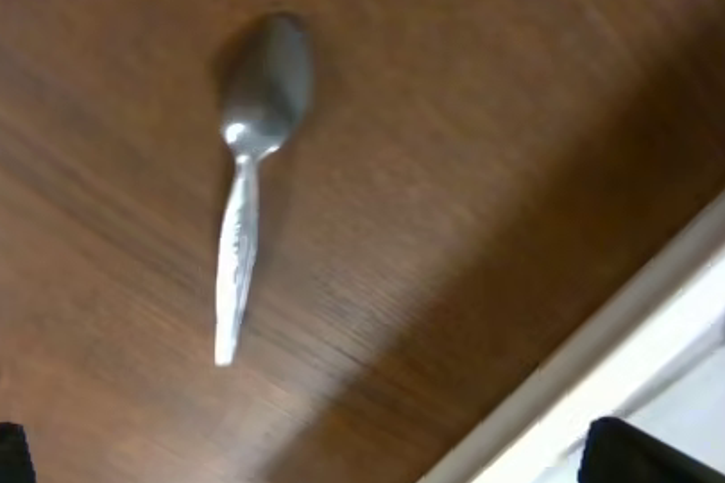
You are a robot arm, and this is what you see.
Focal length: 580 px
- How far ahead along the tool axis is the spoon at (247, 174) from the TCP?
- 12 cm.
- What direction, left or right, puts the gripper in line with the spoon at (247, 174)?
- Left.
